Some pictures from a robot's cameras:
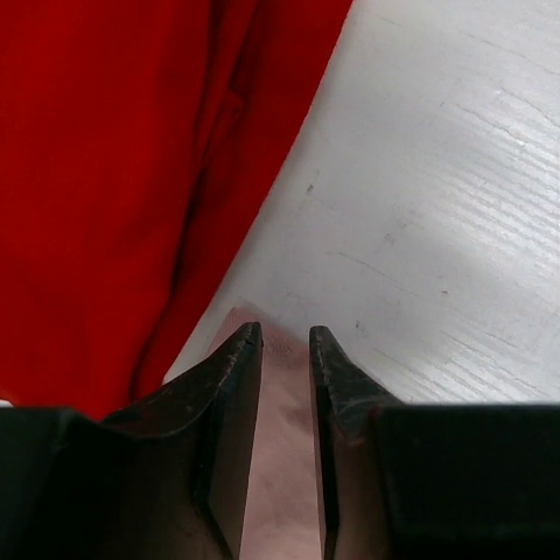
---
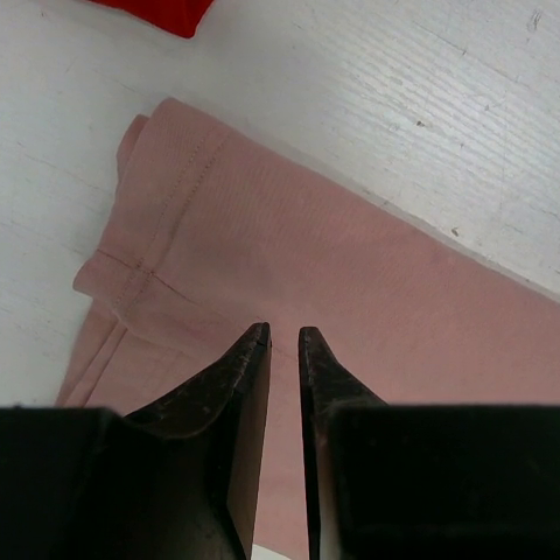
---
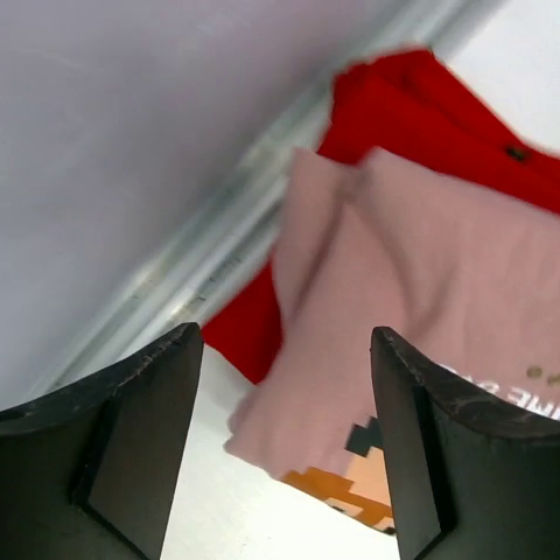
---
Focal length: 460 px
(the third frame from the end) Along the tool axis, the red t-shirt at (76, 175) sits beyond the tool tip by 3.8 cm.
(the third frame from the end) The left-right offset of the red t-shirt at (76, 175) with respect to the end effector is 6.7 cm left.
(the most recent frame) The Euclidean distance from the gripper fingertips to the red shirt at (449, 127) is 18.1 cm.
